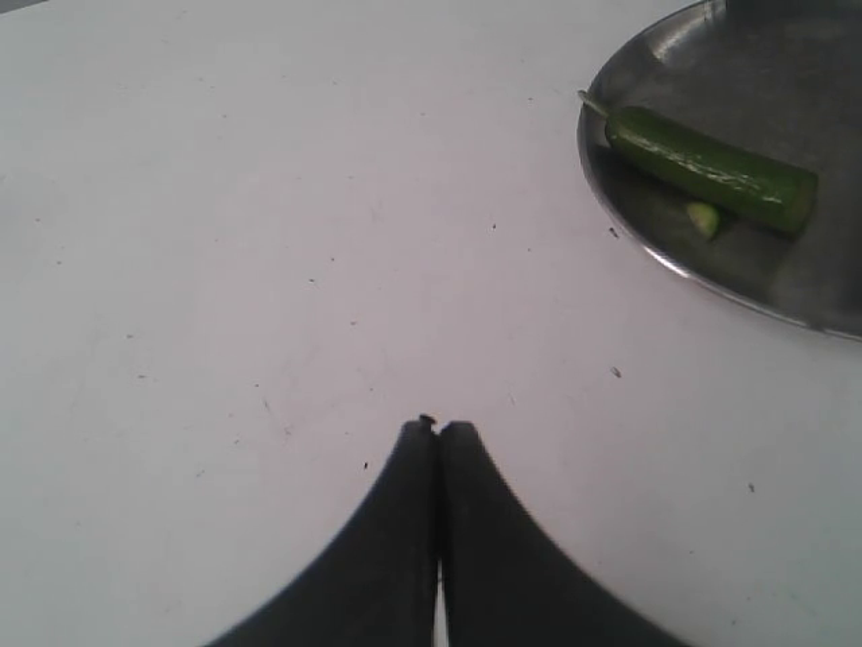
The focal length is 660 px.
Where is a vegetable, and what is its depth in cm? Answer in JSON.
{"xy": [707, 167], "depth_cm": 27.8}
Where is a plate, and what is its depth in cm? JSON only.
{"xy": [795, 93], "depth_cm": 33.8}
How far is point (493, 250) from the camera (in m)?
0.30
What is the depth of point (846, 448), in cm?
21.3
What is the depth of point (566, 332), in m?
0.26
